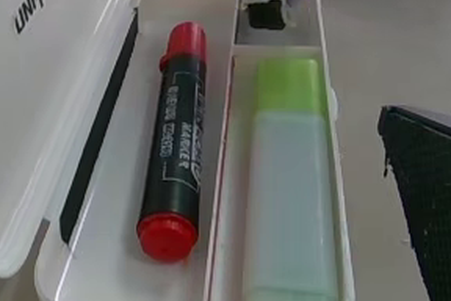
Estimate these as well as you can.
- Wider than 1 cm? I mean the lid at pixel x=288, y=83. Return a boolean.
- True
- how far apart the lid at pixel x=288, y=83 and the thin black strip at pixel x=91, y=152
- Approximately 8 cm.
